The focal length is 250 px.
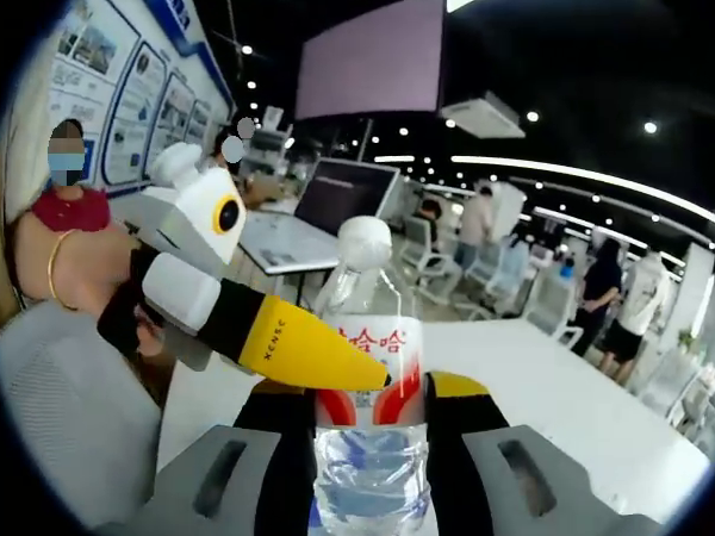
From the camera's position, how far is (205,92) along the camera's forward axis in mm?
2356

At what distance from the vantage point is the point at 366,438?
0.081m

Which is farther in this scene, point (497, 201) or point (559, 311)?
point (497, 201)

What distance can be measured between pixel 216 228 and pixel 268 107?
16.119ft

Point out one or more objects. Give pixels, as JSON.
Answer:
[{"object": "water bottle", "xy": [368, 398]}]

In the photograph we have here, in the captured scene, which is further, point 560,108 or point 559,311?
point 560,108

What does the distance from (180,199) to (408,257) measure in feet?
9.094

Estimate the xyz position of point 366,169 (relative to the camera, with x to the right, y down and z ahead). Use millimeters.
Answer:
(22, -261, 635)

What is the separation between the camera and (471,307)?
107.61 inches

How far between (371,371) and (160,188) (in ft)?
0.478

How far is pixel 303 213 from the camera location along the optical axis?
2.552 feet

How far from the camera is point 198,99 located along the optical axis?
88.58 inches

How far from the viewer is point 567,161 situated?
2.763 metres

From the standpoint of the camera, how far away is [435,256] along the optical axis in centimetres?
256.0

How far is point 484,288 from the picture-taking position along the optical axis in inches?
99.25

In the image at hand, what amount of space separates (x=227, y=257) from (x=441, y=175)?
16.245 feet

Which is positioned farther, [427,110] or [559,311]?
[559,311]

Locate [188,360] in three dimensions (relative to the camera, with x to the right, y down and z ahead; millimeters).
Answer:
(-79, 43, 93)
